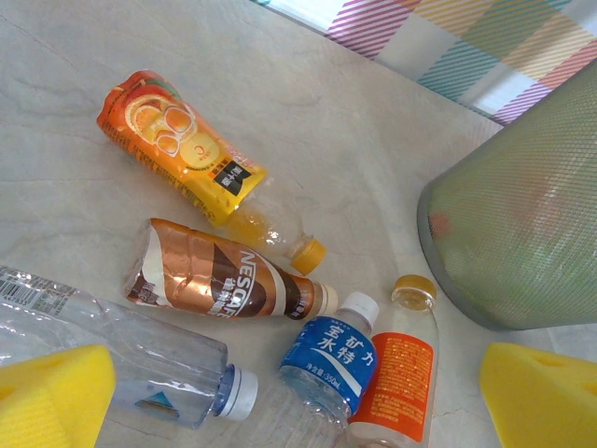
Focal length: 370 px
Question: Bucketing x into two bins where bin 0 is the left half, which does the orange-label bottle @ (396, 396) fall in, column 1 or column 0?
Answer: Column 1

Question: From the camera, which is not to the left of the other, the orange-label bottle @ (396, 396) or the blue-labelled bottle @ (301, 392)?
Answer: The orange-label bottle

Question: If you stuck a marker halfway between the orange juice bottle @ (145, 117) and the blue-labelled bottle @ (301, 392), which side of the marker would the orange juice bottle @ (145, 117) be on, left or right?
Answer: Left

